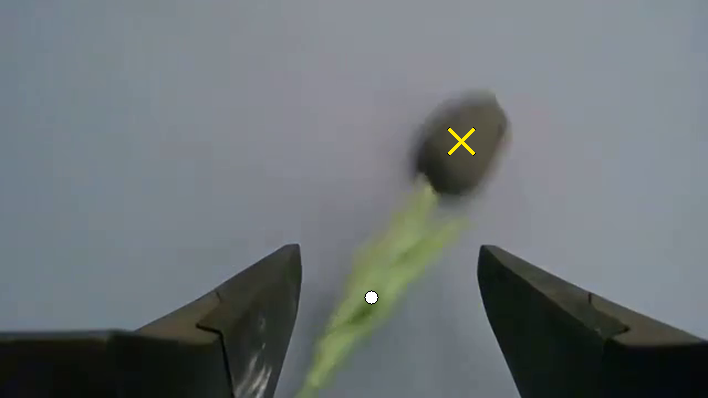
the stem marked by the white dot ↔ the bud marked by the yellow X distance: 82mm
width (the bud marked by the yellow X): 47mm
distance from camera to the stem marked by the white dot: 158mm
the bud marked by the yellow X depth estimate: 163mm
